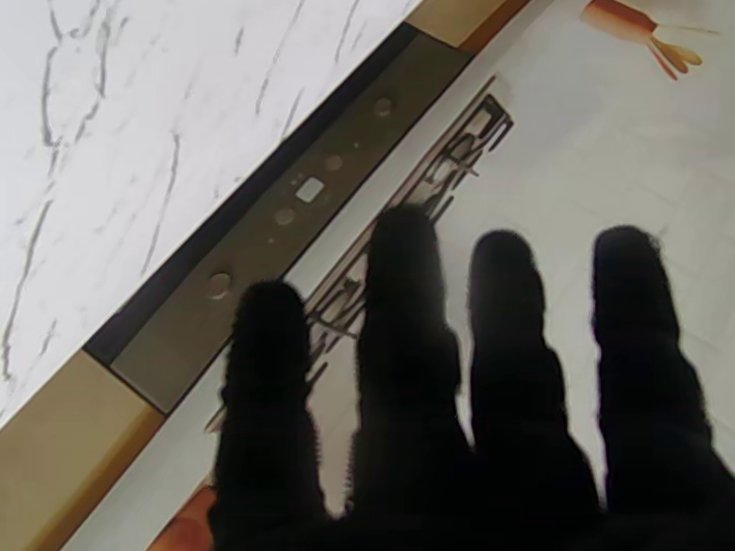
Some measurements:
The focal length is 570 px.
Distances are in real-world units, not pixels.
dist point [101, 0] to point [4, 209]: 107 mm
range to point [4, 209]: 284 mm
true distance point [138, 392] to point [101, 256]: 181 mm
